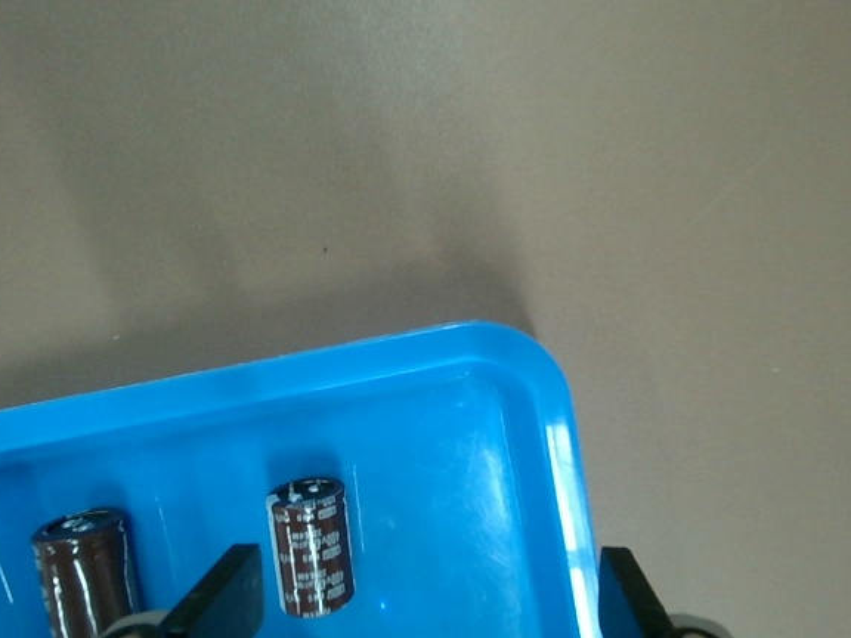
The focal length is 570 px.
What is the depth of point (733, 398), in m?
0.247
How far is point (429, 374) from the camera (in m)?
0.208
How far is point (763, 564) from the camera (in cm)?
26.0
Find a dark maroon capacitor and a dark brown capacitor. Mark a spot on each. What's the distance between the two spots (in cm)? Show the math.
Dark maroon capacitor: pixel (306, 508), depth ≈ 20.9 cm
Dark brown capacitor: pixel (83, 550), depth ≈ 21.0 cm
Gap across the image ≈ 8.5 cm
Depth gap = 21.0 - 20.9 = 0.1 cm
Straight-line distance = sqrt(gap across the image^2 + depth gap^2) = sqrt(8.5^2 + 0.1^2) = 8.5 cm
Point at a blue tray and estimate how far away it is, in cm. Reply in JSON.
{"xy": [443, 424], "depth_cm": 23.8}
